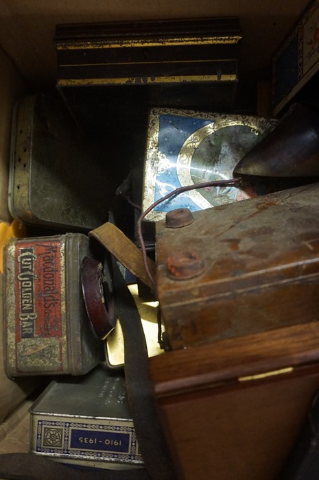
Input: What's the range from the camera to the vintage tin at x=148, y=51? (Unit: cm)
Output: 52.4 cm
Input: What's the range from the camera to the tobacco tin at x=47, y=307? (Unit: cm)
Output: 51.8 cm
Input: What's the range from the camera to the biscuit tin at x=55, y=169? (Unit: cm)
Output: 60.4 cm
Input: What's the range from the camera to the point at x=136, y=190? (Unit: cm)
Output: 65.0 cm
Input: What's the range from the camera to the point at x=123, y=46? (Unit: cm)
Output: 52.5 cm
